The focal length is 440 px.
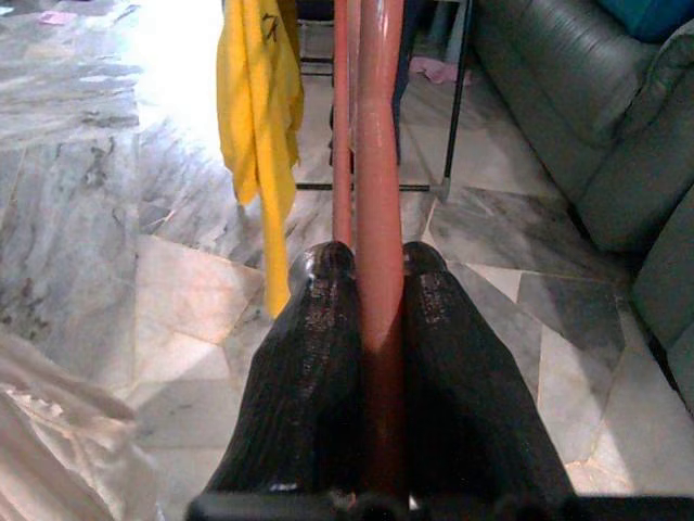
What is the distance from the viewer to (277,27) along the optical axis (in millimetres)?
406

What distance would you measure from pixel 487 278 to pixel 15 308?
100.5 cm

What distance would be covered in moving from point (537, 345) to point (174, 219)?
87.9cm

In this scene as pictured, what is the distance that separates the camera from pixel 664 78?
831mm

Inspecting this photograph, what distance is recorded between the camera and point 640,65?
34.53 inches

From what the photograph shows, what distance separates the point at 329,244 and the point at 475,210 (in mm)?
1158

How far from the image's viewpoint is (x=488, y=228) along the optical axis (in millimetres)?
1138

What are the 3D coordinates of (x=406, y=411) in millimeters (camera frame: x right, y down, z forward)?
(9, 24, 68)

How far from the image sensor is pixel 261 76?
41.8 centimetres

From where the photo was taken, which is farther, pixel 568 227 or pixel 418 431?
pixel 568 227

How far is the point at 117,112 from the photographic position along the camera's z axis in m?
1.362

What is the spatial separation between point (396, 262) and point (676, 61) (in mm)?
1003

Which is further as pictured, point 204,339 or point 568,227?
point 568,227

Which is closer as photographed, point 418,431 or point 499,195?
point 418,431

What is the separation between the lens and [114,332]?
85.5 centimetres

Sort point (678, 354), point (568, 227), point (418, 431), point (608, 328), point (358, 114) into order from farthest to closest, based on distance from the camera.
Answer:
point (568, 227), point (608, 328), point (678, 354), point (358, 114), point (418, 431)

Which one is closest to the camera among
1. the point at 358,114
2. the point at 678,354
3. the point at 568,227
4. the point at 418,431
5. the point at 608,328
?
the point at 418,431

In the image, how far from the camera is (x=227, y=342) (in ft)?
2.826

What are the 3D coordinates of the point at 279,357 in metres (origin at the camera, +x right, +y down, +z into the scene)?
(-0.010, 0.014, 0.061)

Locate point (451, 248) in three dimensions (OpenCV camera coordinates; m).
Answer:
(0.251, -0.021, 1.078)

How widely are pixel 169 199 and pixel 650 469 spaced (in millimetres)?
1167

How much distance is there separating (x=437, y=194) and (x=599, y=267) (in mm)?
442

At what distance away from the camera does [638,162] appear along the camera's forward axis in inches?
36.28
